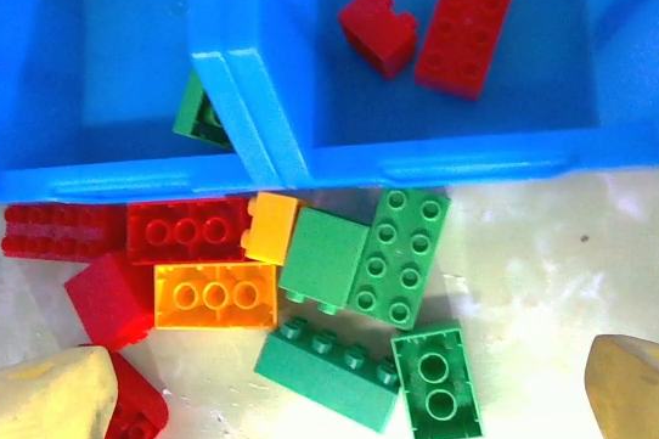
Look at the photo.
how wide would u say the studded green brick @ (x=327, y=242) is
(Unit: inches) ~1.3 inches
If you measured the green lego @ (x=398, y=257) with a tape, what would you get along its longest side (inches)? ~2.4 inches
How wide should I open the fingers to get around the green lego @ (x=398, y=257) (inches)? ~1.2 inches
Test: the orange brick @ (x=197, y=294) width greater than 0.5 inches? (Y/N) Y
